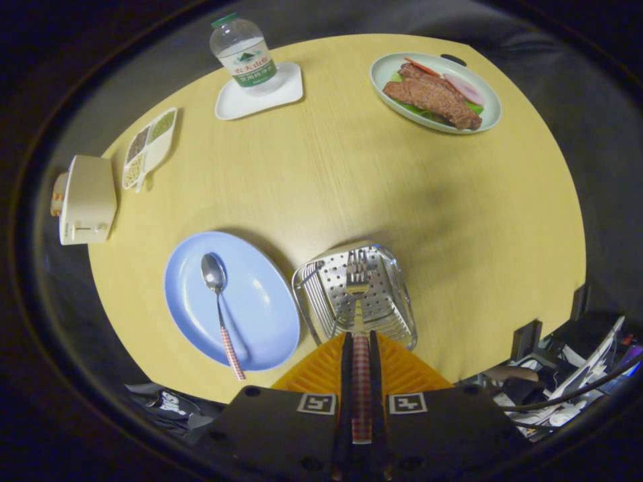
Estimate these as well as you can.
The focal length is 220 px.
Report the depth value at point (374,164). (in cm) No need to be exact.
26 centimeters.
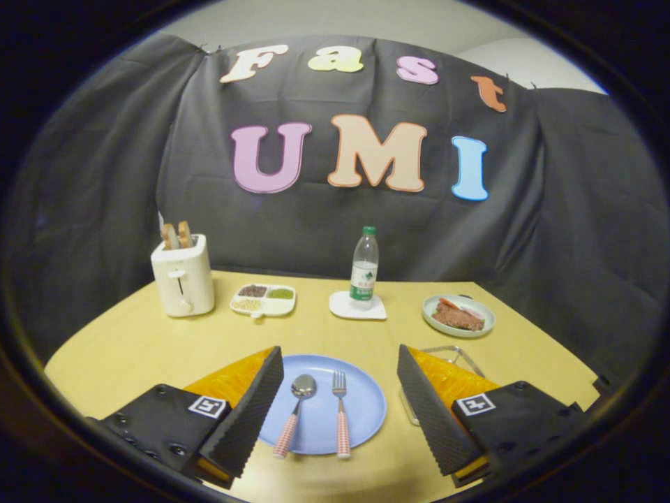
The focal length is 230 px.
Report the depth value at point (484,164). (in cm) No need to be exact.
77 centimeters.
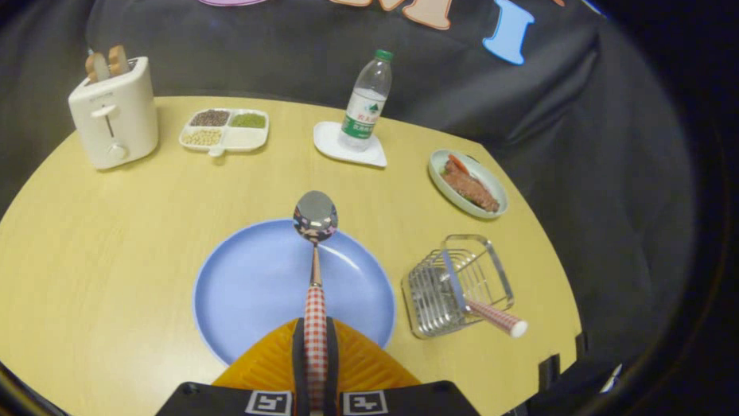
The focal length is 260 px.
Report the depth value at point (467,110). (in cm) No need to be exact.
83 centimeters.
